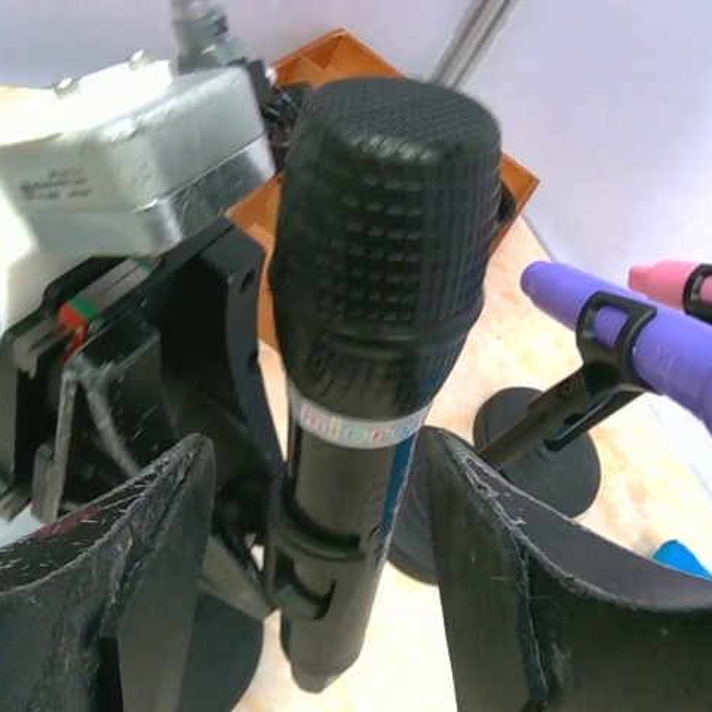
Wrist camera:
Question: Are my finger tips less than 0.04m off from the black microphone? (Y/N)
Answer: N

